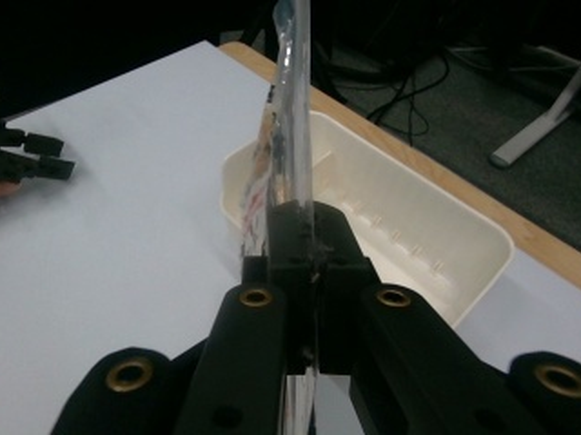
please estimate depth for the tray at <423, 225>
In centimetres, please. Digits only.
38.2
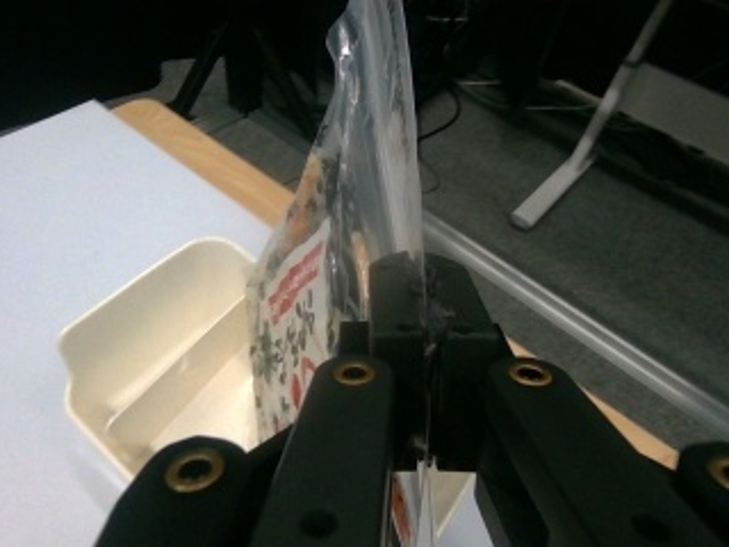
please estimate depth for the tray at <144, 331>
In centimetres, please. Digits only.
34.3
